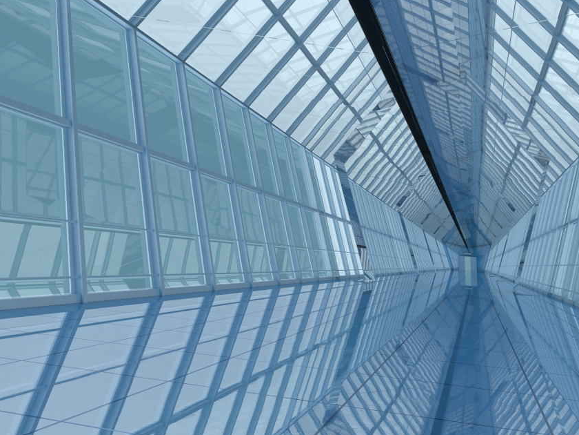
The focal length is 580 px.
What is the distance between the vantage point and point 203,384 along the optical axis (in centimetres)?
373

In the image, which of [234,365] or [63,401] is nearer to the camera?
[63,401]

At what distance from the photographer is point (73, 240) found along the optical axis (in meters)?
7.92

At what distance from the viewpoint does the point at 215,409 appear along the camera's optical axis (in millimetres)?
3206

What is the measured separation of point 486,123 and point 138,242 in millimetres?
26941

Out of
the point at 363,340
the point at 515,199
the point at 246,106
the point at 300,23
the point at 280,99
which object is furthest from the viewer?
the point at 515,199

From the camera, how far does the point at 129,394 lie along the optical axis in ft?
11.1

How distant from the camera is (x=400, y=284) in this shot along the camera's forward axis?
70.4 ft

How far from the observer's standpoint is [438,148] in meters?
15.7

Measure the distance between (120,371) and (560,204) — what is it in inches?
733

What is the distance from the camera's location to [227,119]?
37058 mm

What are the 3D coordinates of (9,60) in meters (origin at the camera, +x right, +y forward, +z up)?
(-22.48, 45.60, 12.19)

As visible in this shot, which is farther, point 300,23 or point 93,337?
point 300,23

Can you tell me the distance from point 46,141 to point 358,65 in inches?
1530

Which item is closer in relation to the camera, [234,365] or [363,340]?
[234,365]

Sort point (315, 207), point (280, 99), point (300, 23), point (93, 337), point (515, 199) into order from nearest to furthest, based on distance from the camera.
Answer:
point (93, 337) → point (300, 23) → point (280, 99) → point (315, 207) → point (515, 199)

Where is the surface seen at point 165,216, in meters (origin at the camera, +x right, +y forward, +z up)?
(-7.25, 35.61, 0.14)

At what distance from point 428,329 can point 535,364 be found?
2249 mm

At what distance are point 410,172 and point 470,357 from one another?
52.8 feet

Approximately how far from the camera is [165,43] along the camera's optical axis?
10928 millimetres

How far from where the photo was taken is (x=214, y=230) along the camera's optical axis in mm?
33281

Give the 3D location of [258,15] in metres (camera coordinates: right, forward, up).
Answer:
(-0.44, 7.82, 2.75)

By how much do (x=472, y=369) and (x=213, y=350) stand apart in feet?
6.42
